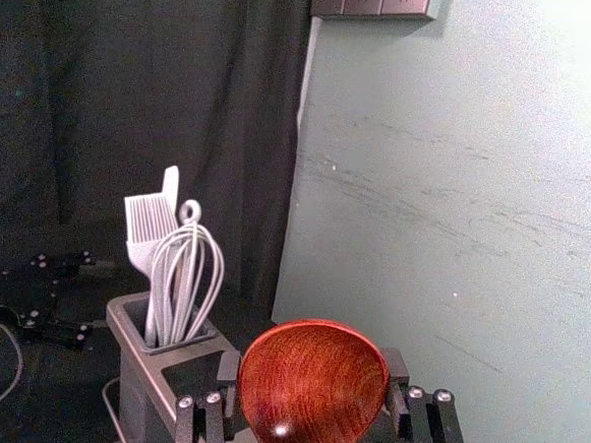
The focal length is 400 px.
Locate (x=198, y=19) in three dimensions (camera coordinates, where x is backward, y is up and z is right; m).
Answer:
(-0.763, 0.392, -0.188)

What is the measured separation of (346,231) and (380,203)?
4.22 inches

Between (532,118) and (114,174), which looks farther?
(114,174)

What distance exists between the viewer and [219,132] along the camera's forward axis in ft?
2.855

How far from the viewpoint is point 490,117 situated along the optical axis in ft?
2.061

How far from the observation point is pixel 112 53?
0.715 metres

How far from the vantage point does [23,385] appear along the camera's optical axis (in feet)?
1.314

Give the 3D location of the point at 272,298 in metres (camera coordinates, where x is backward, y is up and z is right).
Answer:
(-1.056, -0.202, -0.062)

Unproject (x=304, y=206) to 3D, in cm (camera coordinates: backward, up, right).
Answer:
(-94.6, 3.5, 2.1)

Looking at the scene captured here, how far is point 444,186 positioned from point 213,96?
0.494 metres

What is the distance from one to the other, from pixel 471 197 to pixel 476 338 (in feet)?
0.789

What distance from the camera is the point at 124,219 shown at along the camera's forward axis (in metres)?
0.848

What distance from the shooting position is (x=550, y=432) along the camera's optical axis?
624 millimetres

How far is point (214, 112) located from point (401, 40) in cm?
39.7

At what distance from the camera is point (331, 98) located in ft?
2.793

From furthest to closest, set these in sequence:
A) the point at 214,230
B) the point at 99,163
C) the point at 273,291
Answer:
the point at 273,291
the point at 214,230
the point at 99,163

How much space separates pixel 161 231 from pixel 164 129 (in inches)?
23.98

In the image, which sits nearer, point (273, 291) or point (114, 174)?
point (114, 174)

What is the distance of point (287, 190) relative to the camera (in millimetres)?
937

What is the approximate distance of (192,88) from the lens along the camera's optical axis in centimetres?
81.0

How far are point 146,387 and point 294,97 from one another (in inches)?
29.69

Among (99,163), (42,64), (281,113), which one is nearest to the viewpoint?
(42,64)

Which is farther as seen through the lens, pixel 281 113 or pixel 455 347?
pixel 281 113
